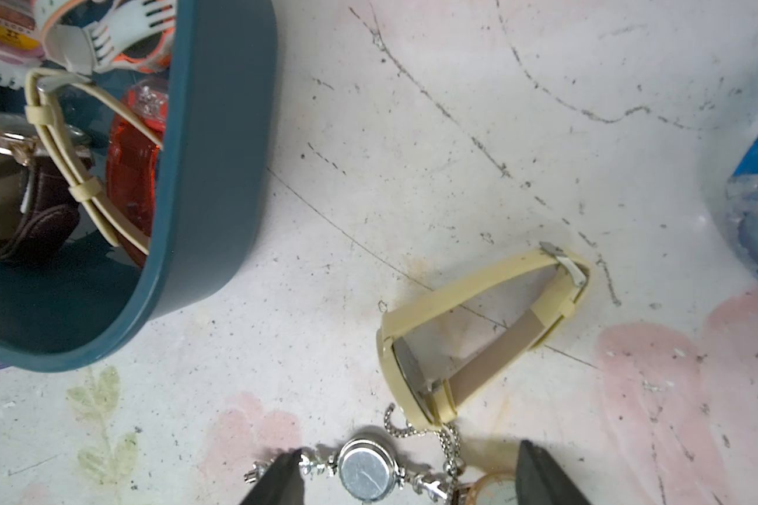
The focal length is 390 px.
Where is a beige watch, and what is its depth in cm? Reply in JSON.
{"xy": [437, 400], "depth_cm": 14.7}
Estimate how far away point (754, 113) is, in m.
0.13
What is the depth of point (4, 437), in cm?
21.6
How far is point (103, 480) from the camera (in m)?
0.20
